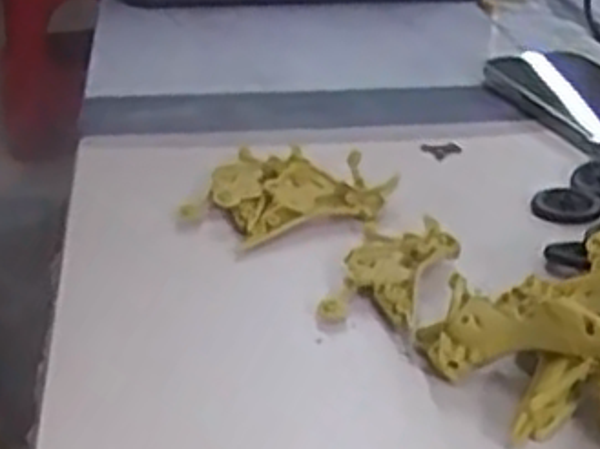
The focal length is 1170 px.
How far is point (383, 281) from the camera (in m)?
0.550
